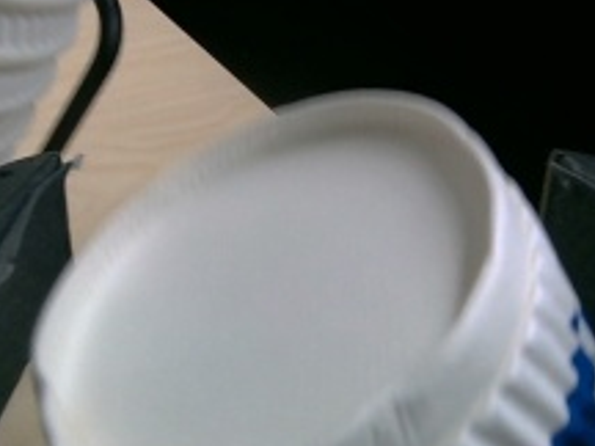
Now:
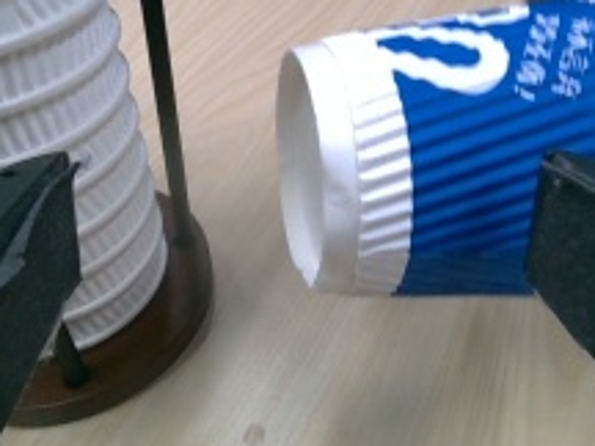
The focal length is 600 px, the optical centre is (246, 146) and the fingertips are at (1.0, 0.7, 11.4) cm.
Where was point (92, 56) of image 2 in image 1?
[12, 99]
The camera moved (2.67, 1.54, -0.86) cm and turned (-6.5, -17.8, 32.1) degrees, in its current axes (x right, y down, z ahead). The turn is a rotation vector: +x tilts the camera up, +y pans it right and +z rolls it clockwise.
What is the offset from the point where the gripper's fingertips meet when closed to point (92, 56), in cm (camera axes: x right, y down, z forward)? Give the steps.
Match in image 1: (12, 99)
Lens distortion: small
With the camera's turn undone = (12, 99) rotated by (6.5, 17.8, -32.1) degrees = (192, 113)
Shift in x = 192 - 92 = 100 px
Pixels from centre = 192 - 246 = -54 px
Depth = (focal length * move right - pixels from centre * move ahead) / shift = (600 * 2.67 - (-54) * (-0.86)) / 100 = (1602 - 46.44) / 100 = 1555.56 / 100 = 15.6 cm
Right of the camera = (x - centre x) * depth / focal length = (92 - 246) * 15.6 / 600 = -4.0 cm
Down from the camera = (y - centre y) * depth / focal length = (56 - 146) * 15.6 / 600 = -2.3 cm
Offset = (right, down, depth) - fingertips = (-4.0, -2.3, 15.6) - (1.0, 0.7, 11.4) = (-5.0, -3.0, 4.2) cm
Between the fingers? no
